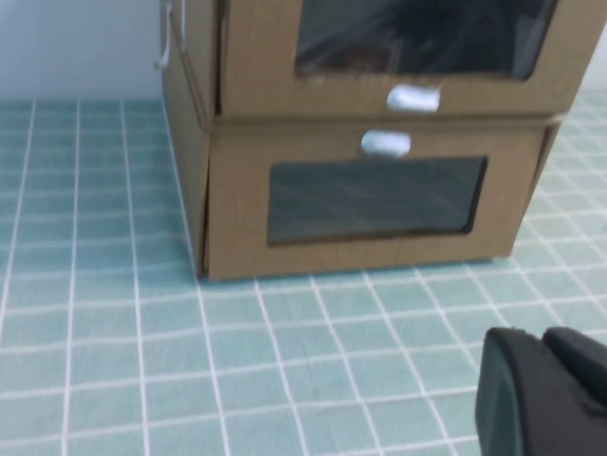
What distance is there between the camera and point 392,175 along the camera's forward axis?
499 millimetres

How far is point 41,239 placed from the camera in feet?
1.72

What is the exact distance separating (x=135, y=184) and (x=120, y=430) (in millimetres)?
277

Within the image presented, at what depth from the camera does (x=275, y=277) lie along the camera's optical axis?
0.52 meters

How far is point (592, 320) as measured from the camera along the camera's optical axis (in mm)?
531

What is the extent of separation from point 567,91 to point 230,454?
1.151 ft

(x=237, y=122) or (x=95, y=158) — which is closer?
(x=237, y=122)

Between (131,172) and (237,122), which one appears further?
(131,172)

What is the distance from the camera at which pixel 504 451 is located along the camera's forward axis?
0.10m

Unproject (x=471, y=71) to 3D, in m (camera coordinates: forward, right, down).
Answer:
(0.455, 0.117, -0.109)

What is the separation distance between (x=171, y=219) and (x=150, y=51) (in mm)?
252

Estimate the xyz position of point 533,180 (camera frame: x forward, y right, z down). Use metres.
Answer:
(0.530, 0.187, -0.039)

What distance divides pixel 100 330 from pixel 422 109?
276 mm

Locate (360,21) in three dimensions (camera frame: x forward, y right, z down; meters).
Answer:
(0.417, 0.036, -0.132)

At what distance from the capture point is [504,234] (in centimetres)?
55.6

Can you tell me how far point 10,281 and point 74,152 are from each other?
0.20 m

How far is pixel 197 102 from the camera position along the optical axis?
18.35 inches

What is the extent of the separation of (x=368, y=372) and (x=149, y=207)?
0.26 metres

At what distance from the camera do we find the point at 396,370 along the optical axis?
0.46m

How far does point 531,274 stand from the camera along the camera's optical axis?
0.57m

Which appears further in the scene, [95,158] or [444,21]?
[95,158]
